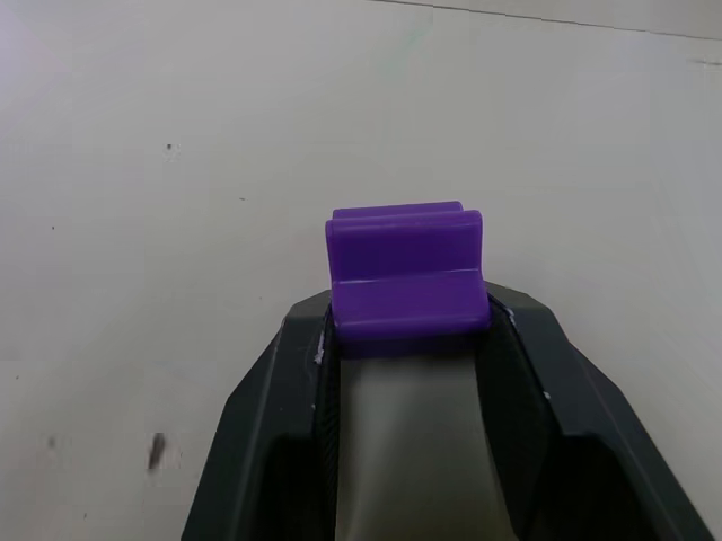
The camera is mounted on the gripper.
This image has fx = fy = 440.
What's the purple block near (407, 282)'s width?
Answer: 2.9 centimetres.
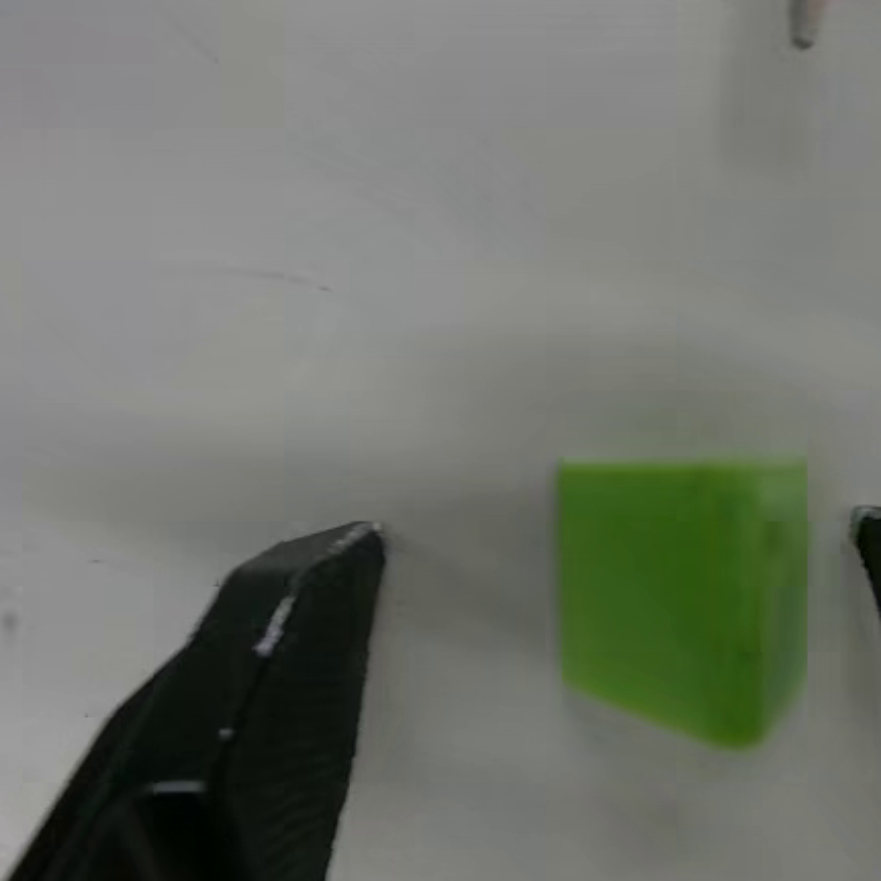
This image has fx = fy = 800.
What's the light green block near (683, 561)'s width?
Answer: 2.9 centimetres.
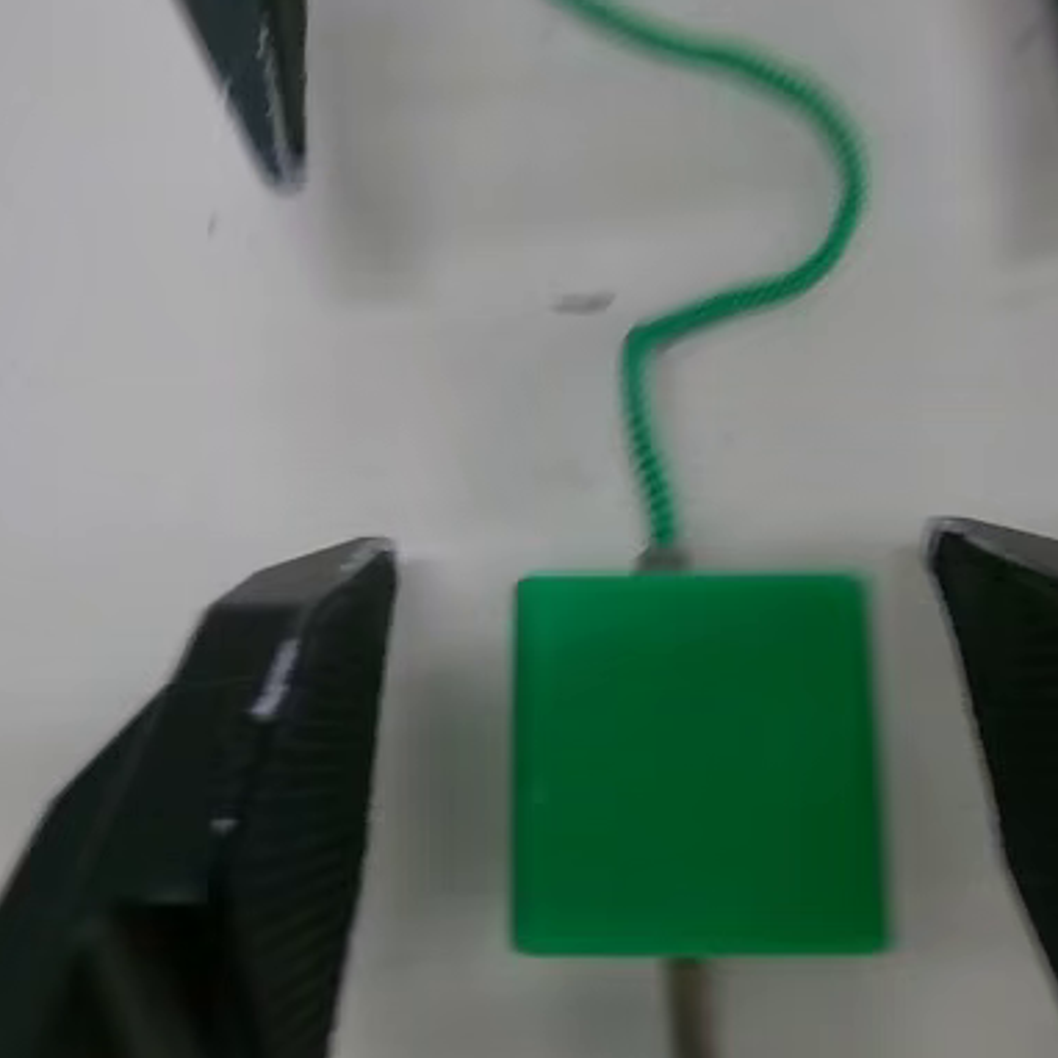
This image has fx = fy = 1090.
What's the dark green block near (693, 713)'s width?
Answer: 2.9 centimetres.
